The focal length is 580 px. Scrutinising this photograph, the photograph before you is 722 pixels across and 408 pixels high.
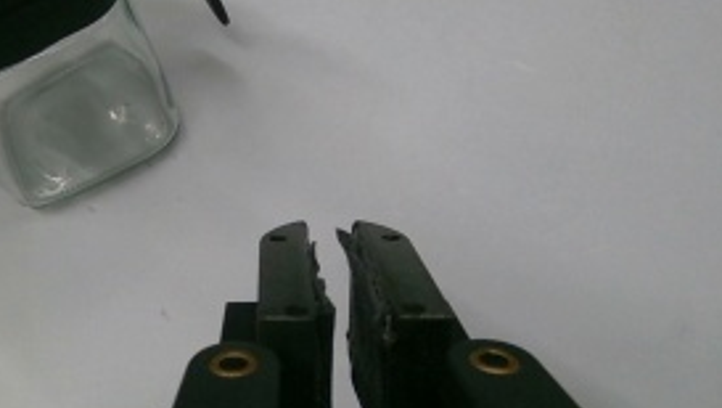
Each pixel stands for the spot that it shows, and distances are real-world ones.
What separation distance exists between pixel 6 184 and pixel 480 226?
16.5 cm

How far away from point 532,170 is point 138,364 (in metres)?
0.149

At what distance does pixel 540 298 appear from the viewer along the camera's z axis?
0.187 meters

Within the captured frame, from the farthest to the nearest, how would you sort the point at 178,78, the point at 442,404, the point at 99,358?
1. the point at 178,78
2. the point at 99,358
3. the point at 442,404

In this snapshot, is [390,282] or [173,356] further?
[173,356]

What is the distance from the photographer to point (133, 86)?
0.628 feet

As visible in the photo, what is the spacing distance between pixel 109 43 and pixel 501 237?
13.9 cm

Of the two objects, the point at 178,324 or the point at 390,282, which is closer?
the point at 390,282

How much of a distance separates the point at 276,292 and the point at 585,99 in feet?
0.592

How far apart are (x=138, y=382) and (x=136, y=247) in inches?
1.93

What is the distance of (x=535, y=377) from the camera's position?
0.070m

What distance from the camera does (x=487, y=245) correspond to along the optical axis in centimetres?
19.6

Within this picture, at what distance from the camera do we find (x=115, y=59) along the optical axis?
176 mm

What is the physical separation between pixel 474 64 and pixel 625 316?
0.358ft

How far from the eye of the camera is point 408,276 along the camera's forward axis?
3.40 inches

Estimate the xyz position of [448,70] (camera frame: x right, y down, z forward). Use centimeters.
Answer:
(3.3, -5.2, 23.5)

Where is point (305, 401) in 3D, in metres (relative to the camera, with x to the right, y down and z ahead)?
(-0.007, 0.026, 0.075)

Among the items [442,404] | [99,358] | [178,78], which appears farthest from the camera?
[178,78]

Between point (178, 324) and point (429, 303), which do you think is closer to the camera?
point (429, 303)

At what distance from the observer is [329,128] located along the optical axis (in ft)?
0.728

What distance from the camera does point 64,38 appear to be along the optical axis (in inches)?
6.11

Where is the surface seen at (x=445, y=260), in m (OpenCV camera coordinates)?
(0.027, 0.019, 0.193)

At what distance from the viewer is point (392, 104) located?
22.7 cm
